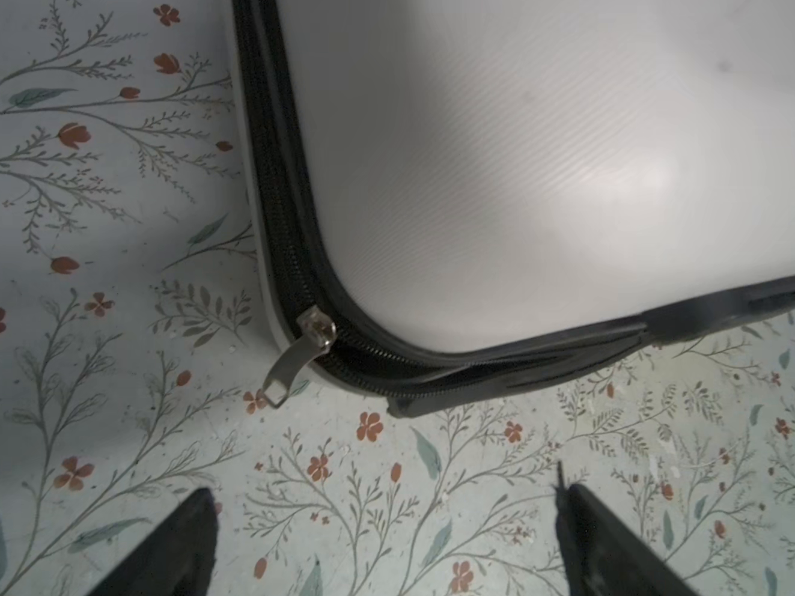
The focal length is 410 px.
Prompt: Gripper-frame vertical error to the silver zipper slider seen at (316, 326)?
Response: Up 1.3 cm

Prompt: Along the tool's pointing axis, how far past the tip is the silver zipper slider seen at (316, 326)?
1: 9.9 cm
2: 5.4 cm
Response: 2: 5.4 cm

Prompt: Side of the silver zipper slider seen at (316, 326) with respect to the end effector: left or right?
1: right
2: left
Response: 2: left

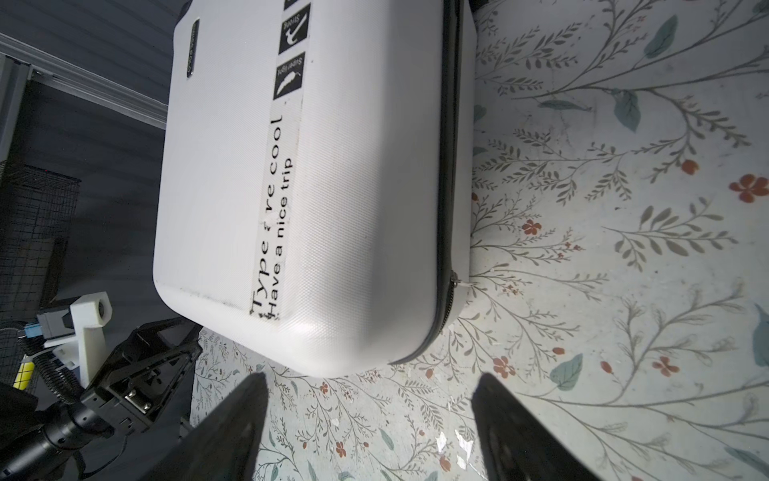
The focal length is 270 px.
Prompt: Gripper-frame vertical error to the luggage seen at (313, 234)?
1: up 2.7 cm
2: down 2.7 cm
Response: 1: up 2.7 cm

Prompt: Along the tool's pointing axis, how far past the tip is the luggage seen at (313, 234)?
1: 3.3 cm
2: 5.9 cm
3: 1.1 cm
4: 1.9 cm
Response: 2: 5.9 cm

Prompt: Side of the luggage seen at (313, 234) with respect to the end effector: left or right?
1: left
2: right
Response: 1: left

